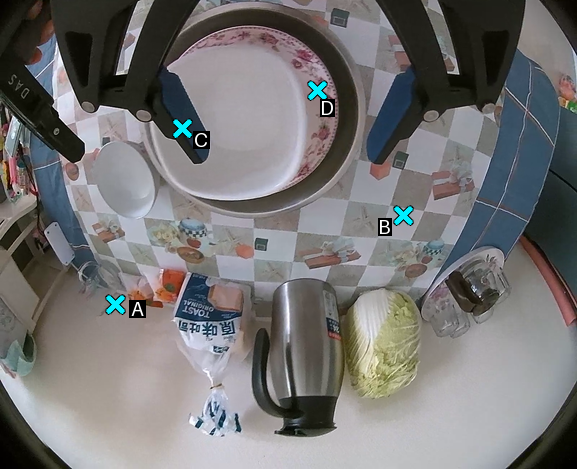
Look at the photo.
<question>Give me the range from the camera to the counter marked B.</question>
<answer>31.7 centimeters</answer>
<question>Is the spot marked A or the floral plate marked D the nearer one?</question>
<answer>The floral plate marked D</answer>
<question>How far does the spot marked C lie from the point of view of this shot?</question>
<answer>7.8 centimeters</answer>
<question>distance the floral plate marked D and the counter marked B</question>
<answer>23.5 centimeters</answer>
